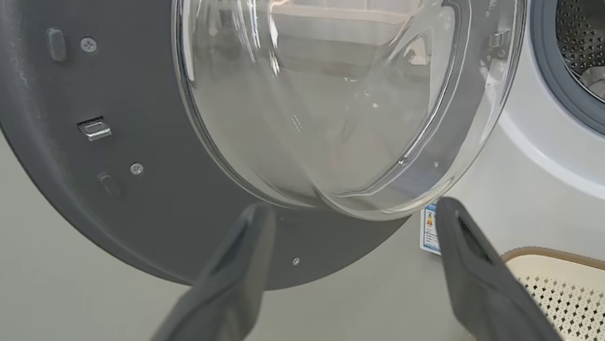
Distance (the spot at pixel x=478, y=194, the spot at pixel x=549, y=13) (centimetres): 27.6
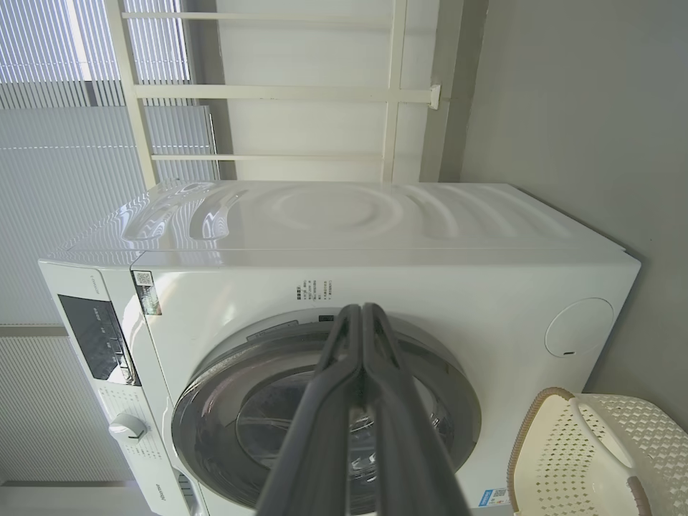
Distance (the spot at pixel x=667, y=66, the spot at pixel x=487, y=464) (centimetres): 67.7
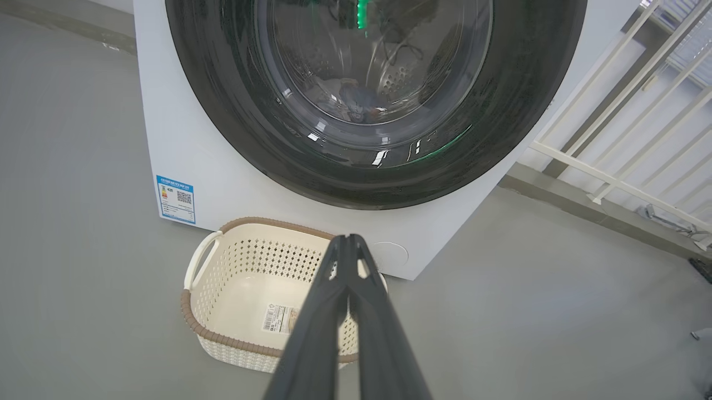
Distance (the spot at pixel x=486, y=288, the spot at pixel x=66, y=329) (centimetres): 84.3
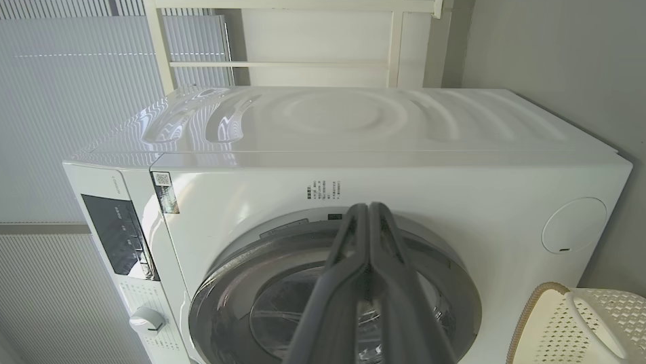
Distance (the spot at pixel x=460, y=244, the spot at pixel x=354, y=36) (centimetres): 75.4
